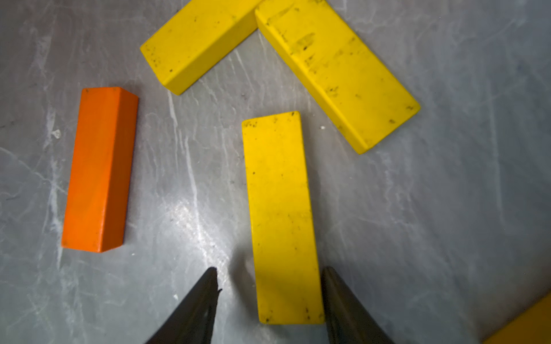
The breadth of the yellow block at pixel <284, 240> is about 3 centimeters.
